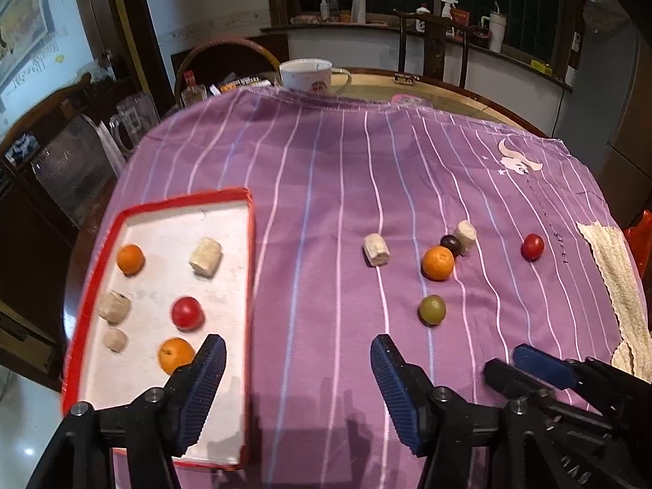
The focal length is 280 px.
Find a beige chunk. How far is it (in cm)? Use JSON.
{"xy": [376, 248], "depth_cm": 26.9}
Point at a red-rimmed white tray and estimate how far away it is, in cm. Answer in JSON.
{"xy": [168, 228], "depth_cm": 33.9}
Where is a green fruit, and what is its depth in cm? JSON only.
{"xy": [431, 309], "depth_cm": 22.9}
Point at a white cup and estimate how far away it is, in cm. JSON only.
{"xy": [299, 74], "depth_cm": 41.4}
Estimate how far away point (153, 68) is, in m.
1.21
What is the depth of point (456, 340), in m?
0.23
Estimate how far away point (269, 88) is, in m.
0.44
